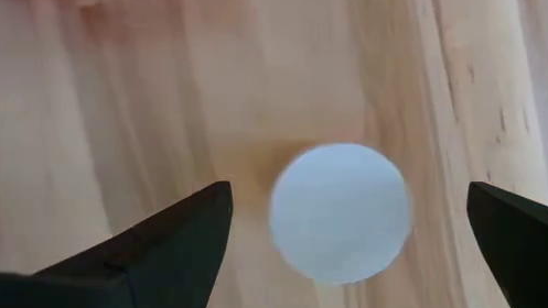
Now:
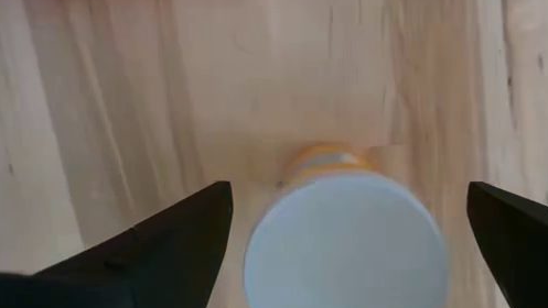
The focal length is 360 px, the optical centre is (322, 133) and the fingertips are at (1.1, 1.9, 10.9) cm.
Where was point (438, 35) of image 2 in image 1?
[393, 54]
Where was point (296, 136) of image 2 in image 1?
[288, 136]
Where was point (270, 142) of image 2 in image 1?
[268, 142]
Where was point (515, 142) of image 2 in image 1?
[458, 131]
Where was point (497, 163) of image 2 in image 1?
[446, 147]
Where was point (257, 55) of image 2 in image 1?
[255, 75]
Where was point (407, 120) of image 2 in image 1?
[375, 118]
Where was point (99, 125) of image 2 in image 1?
[126, 138]
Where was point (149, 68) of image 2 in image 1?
[168, 90]
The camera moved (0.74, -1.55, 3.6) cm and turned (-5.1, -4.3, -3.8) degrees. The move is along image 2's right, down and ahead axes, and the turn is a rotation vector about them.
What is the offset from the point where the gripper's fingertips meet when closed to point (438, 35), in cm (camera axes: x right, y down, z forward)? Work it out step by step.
Same point in image 1: (393, 54)
Lens distortion: small, but the shift is too small to rely on once the turn is undone
Depth: about 13.7 cm
Right of the camera = (x - centre x) * depth / focal length = (438 - 322) * 13.7 / 360 = 4.4 cm
Down from the camera = (y - centre y) * depth / focal length = (35 - 133) * 13.7 / 360 = -3.7 cm
From the fingertips = (right, down, depth) - fingertips = (4.4, -3.7, 13.7) - (1.1, 1.9, 10.9) = (3.3, -5.6, 2.8) cm
If I closed now, would that point be between the fingertips? no
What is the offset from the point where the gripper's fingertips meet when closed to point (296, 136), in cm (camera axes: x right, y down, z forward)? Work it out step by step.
Same point in image 1: (288, 136)
Lens distortion: small
Corrected for the turn = (288, 136) rotated by (5.1, 4.3, 3.8) degrees = (316, 103)
Parallax in y = 103 - 136 = -33 px
Pixels from centre = 103 - 133 = -30 px
Depth = (focal length * move down - pixels from centre * move ahead) / parallax = (360 * (-1.55) - (-30) * 3.6) / (-33) = (-558 - (-108)) / (-33) = -450 / (-33) = 13.6 cm
Right of the camera = (x - centre x) * depth / focal length = (296 - 322) * 13.6 / 360 = -1.0 cm
Down from the camera = (y - centre y) * depth / focal length = (136 - 133) * 13.6 / 360 = 0.1 cm
From the fingertips = (right, down, depth) - fingertips = (-1.0, 0.1, 13.6) - (1.1, 1.9, 10.9) = (-2.1, -1.8, 2.7) cm
If I closed now, would that point be between the fingertips? no
